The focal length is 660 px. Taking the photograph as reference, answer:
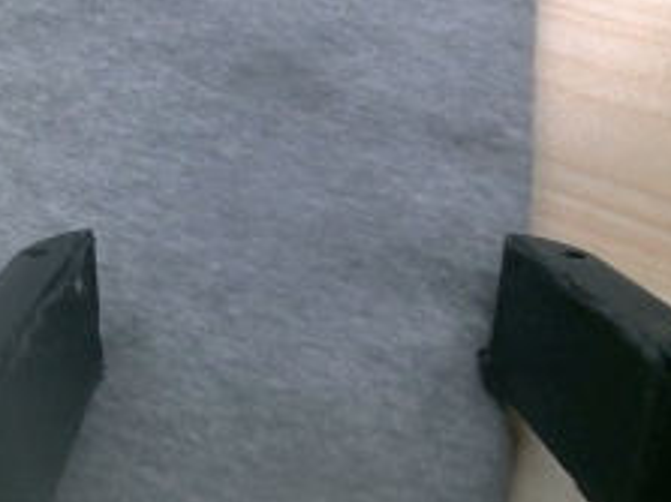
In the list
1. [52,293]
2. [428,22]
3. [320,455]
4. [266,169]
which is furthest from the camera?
[428,22]

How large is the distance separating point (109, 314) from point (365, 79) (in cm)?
7.1

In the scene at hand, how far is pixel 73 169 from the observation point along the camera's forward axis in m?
0.12

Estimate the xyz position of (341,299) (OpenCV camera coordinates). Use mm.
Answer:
(1, 8, 113)

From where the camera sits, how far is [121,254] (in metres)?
0.10

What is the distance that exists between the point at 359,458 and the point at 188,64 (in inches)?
3.20

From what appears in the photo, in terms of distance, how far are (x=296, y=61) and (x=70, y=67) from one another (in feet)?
0.15

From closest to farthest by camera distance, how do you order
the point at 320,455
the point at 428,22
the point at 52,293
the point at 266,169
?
1. the point at 52,293
2. the point at 320,455
3. the point at 266,169
4. the point at 428,22

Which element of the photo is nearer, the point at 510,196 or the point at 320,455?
the point at 320,455

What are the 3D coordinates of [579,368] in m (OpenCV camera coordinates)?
(0.027, 0.013, 0.079)

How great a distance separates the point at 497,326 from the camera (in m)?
0.09

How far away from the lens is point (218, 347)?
0.346 ft

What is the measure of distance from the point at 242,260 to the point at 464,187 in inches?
1.73

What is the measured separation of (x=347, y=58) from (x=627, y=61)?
61 mm

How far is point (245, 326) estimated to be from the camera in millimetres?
108

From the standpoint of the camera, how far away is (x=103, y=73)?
4.92 inches

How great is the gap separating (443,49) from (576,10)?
0.04 m

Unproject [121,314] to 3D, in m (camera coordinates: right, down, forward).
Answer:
(-0.033, 0.010, 0.098)

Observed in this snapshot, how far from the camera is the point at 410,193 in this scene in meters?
0.12

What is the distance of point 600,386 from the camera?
0.248 ft

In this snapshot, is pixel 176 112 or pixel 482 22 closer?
pixel 176 112

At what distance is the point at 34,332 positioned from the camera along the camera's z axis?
66mm

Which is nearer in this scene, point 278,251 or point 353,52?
point 278,251
